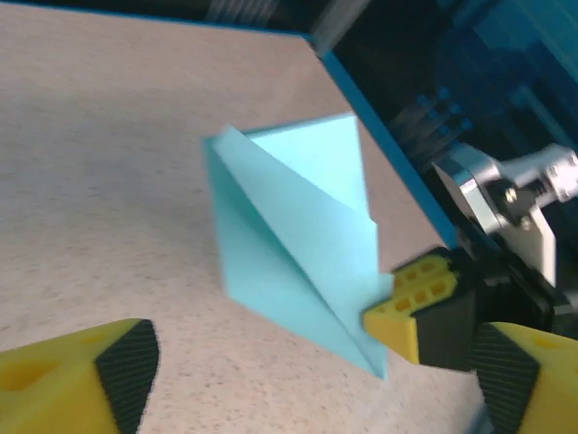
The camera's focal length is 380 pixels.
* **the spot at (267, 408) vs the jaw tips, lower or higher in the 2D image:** lower
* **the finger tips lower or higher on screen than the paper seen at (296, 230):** lower
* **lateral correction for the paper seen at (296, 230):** left
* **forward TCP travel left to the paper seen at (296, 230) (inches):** 4.2
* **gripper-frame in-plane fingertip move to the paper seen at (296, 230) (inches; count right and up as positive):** [-0.4, -1.3]
